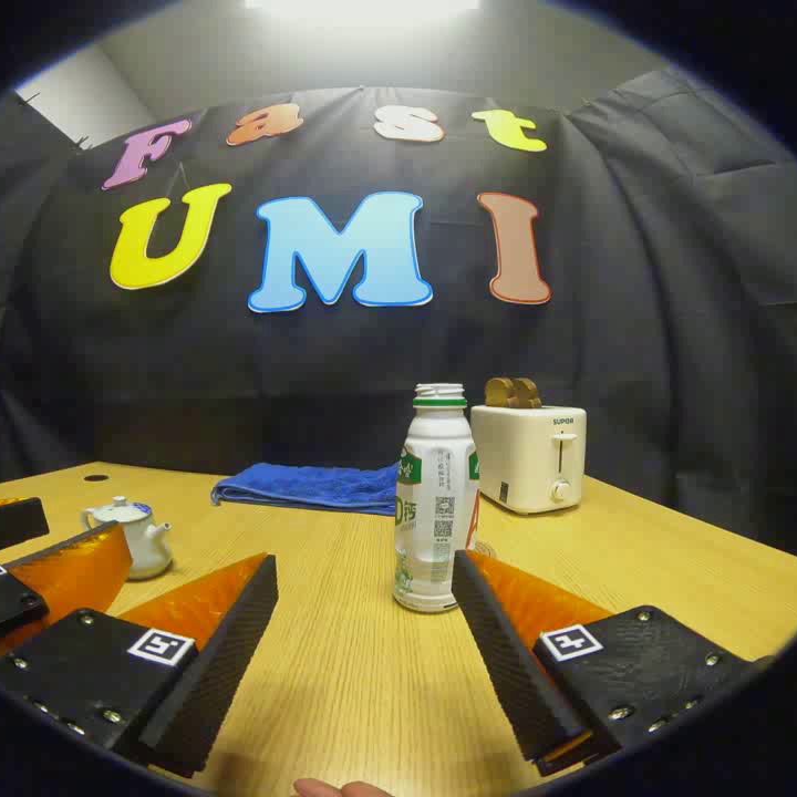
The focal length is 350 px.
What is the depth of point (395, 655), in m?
0.19
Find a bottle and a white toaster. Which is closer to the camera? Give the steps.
Bottle: at (435, 520), depth ~ 23.9 cm
White toaster: at (530, 454), depth ~ 43.4 cm
Compare the depths: 23.9 < 43.4
Answer: bottle
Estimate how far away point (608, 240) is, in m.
0.62
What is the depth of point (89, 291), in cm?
61.8
